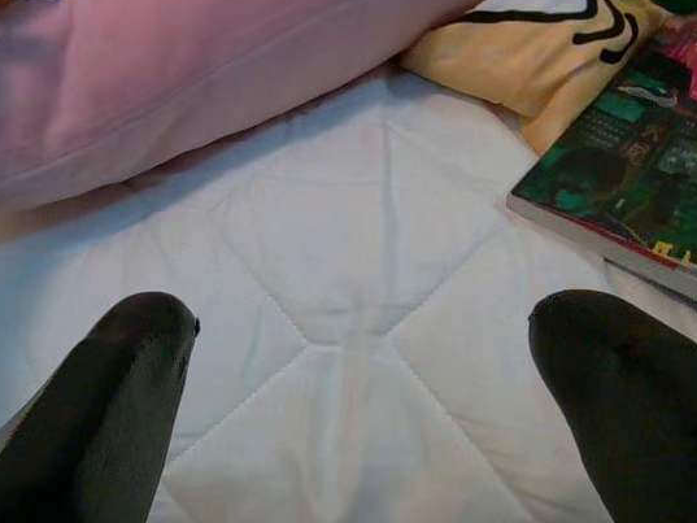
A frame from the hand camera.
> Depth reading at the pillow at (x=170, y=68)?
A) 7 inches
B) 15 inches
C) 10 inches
C
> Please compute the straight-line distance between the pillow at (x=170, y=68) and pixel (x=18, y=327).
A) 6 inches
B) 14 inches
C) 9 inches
A
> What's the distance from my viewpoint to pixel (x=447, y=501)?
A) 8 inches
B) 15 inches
A
